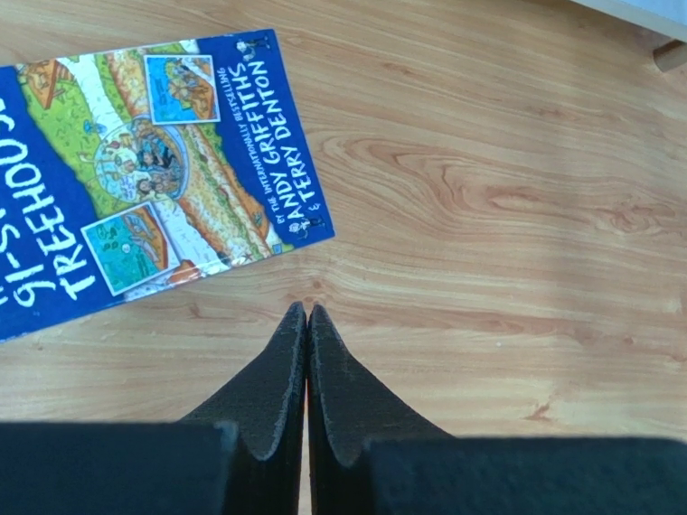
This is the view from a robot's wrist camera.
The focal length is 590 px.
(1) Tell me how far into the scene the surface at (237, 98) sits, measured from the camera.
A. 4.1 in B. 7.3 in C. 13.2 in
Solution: C. 13.2 in
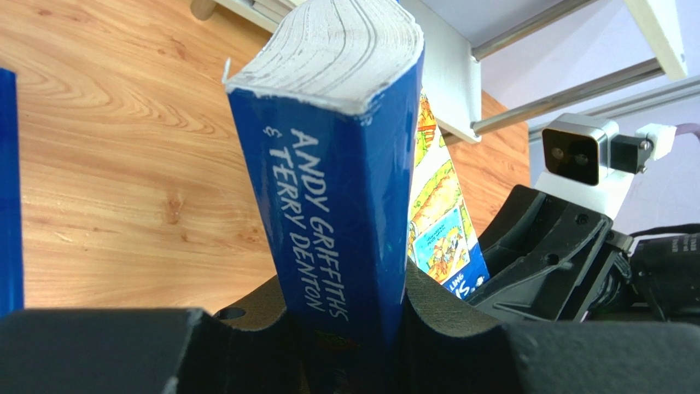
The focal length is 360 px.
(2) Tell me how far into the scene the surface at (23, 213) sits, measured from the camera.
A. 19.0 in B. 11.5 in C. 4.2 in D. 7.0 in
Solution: B. 11.5 in
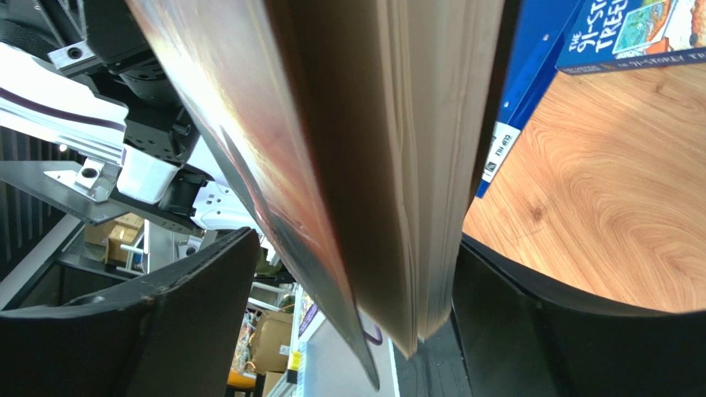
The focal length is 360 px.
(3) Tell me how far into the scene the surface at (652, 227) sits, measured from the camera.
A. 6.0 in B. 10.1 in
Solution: B. 10.1 in
